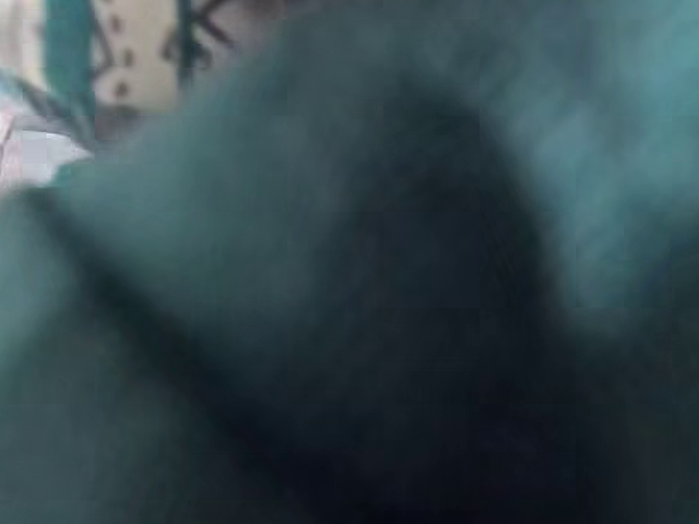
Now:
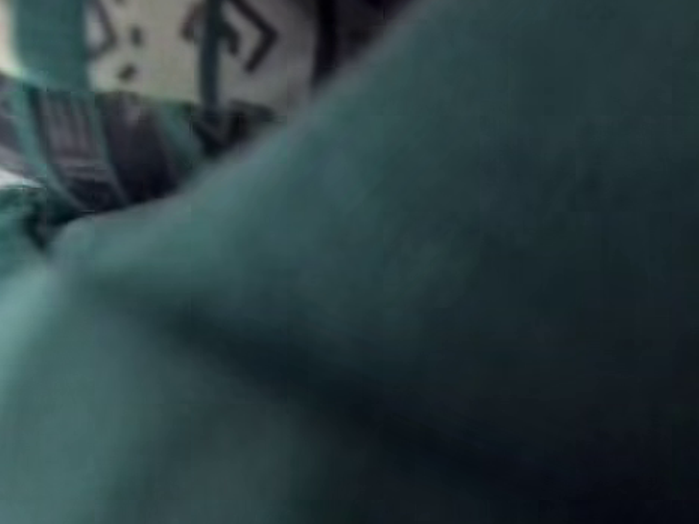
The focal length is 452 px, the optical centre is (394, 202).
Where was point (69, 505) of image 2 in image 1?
out of view
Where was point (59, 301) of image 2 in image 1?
out of view
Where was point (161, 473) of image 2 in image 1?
out of view
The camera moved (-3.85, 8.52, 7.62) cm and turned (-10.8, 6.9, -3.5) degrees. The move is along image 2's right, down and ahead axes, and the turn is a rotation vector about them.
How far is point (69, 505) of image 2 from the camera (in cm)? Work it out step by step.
Match in image 1: out of view, so can't triangulate
Depth by eye ≈ 5.6 cm
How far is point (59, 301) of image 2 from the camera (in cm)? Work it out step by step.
Match in image 1: out of view, so can't triangulate
Depth by eye ≈ 7.1 cm
